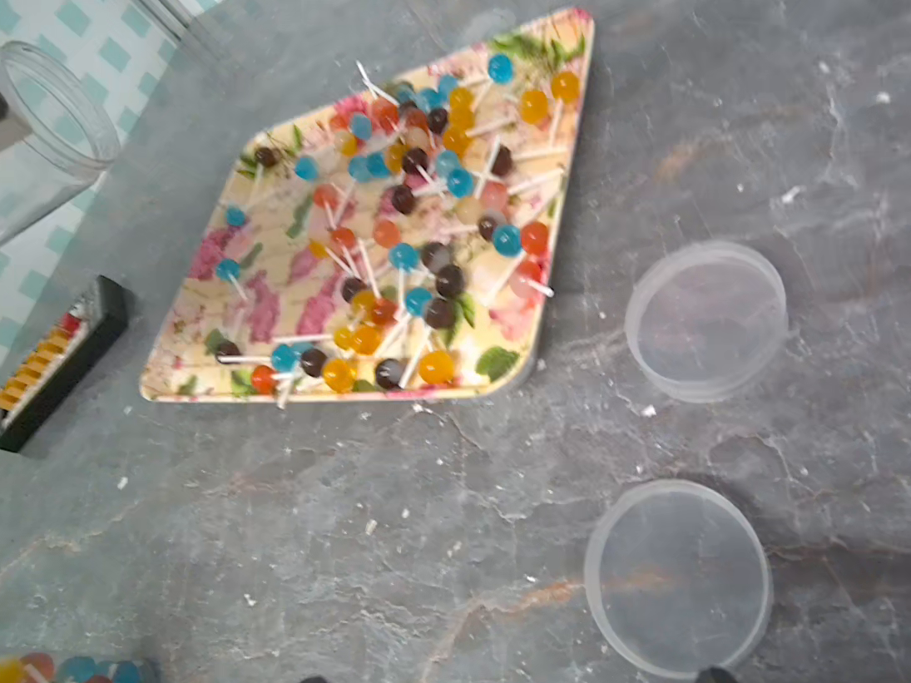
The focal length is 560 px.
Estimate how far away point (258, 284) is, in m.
0.37
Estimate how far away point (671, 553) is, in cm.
18.2
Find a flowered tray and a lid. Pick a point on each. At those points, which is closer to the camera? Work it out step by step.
Flowered tray: at (262, 290), depth ≈ 36.7 cm
Lid: at (678, 571), depth ≈ 17.9 cm
Depths: 17.9 < 36.7
Answer: lid
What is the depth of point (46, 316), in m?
0.57
